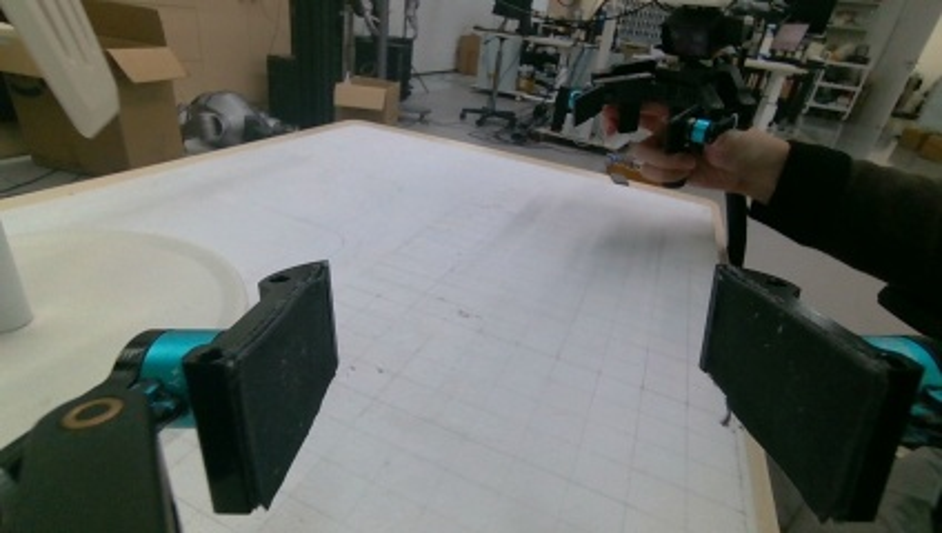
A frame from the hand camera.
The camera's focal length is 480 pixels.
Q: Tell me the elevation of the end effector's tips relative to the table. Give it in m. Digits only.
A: 0.107
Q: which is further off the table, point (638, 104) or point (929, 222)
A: point (638, 104)
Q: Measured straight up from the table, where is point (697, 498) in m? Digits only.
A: 0.000
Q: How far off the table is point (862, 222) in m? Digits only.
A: 0.063
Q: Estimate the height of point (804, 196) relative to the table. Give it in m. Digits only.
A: 0.071
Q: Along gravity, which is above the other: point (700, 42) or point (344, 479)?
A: point (700, 42)
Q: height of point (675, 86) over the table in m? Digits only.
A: 0.139
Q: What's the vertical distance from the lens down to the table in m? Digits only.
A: 0.162
